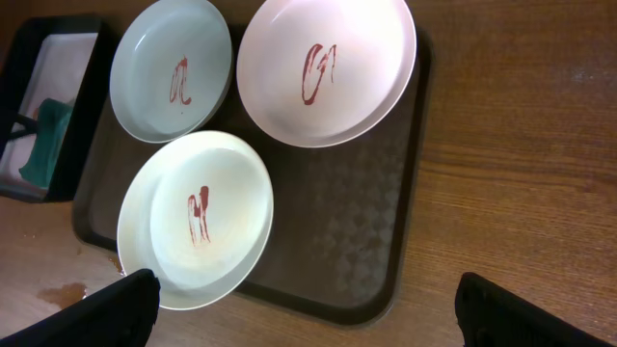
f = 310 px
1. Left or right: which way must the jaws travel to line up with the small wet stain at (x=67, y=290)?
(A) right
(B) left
B
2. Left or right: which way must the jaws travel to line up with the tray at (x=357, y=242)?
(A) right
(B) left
A
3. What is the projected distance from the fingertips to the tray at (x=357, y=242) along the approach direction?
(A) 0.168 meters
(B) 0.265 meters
A
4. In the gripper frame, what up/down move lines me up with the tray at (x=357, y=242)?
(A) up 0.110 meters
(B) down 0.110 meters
B
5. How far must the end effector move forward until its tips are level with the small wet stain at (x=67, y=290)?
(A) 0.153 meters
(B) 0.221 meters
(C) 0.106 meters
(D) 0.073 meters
B
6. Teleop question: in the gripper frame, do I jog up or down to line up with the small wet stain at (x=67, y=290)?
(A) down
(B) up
A
